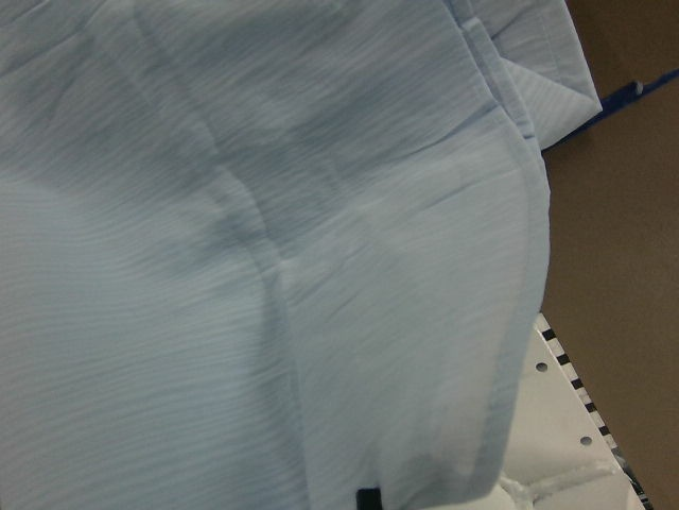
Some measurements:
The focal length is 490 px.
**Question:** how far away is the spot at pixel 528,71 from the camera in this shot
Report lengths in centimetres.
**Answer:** Around 26.7 cm

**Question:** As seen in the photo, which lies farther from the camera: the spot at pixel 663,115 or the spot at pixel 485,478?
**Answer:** The spot at pixel 663,115

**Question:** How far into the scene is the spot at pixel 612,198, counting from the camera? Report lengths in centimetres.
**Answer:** Around 28.3 cm

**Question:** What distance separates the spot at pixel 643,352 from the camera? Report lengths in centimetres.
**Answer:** Around 30.3 cm

